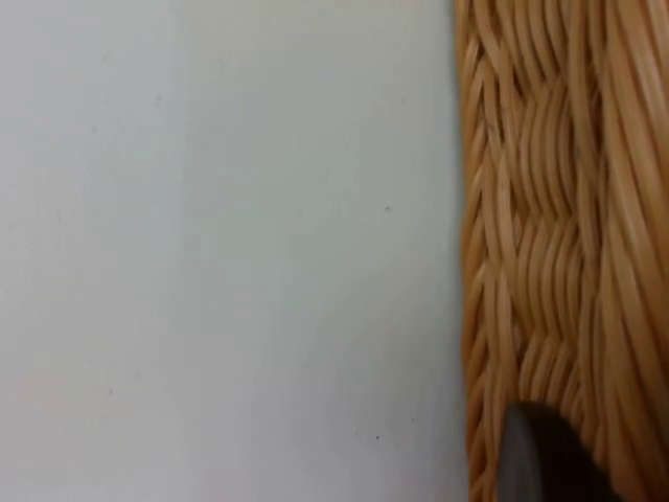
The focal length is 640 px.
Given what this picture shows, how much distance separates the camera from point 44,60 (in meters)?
0.13

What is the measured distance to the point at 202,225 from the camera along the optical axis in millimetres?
143

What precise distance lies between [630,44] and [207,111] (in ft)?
0.28

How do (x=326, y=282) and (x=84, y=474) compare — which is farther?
(x=326, y=282)

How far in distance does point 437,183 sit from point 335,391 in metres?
0.06

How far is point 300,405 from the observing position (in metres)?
0.16

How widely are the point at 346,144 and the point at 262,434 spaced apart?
73 mm

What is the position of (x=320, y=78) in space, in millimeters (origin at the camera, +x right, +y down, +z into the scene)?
(-4, -44, 156)

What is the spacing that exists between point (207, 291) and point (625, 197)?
0.09 metres

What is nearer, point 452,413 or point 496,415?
point 496,415

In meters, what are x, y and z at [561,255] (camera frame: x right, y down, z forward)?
(0.044, -0.001, 0.128)

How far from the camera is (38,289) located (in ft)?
0.41

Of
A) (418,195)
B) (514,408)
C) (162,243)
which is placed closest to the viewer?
(514,408)

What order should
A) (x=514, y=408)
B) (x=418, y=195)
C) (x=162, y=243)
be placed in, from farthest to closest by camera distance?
1. (x=418, y=195)
2. (x=162, y=243)
3. (x=514, y=408)

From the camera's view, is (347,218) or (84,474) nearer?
(84,474)

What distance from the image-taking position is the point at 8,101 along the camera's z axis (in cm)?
12.3

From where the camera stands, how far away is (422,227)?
169 millimetres

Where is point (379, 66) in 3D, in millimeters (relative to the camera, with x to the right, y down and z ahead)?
(10, -49, 161)

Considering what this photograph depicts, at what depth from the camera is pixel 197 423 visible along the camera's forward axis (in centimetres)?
14.4

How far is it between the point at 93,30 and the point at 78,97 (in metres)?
0.01

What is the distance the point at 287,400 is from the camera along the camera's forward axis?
154mm

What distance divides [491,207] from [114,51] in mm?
88

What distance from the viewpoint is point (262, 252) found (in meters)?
0.15
